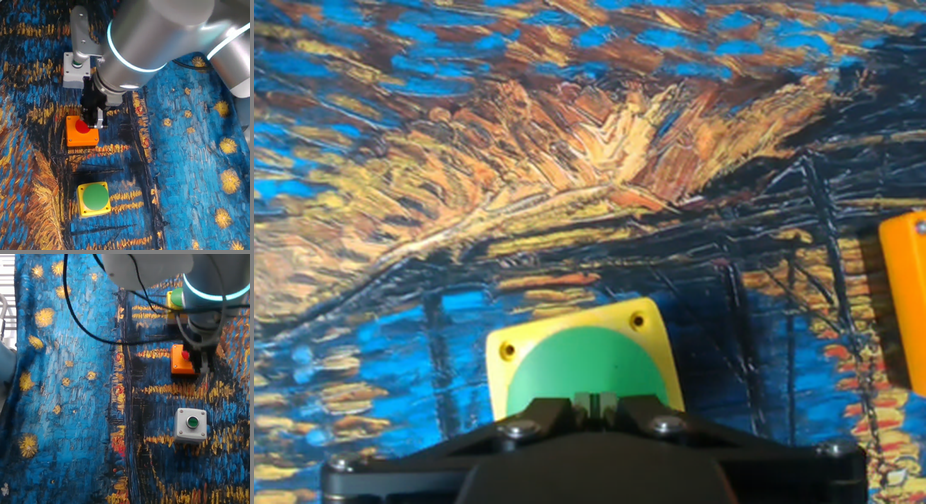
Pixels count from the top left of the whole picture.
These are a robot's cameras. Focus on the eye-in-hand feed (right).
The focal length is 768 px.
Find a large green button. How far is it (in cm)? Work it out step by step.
Pixel: (575, 367)
Endpoints: (486, 362), (670, 353)
Apparent size = sqrt((670 - 486)**2 + (362 - 353)**2) = 184 px
Real size ~ 7.3 cm
Depth = focal length * real size / apparent size = 768 * 7.3 / 184 = 30.5 cm
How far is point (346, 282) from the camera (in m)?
0.373
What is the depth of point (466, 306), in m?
0.371
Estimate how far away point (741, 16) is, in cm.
39.5
